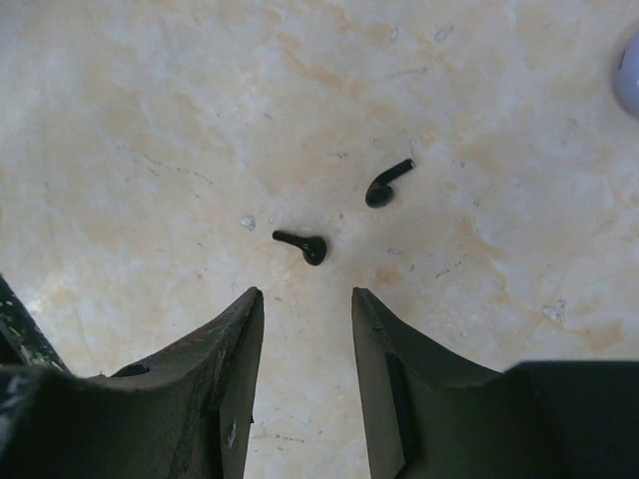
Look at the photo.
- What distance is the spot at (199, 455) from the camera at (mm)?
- 66 mm.
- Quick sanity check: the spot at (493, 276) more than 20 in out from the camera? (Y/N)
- N.
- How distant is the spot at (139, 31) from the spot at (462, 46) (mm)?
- 188 mm.
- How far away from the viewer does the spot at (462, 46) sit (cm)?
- 20.0 cm.
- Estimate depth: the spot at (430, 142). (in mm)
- 207 mm.
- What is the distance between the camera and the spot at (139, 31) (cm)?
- 23.4 cm.
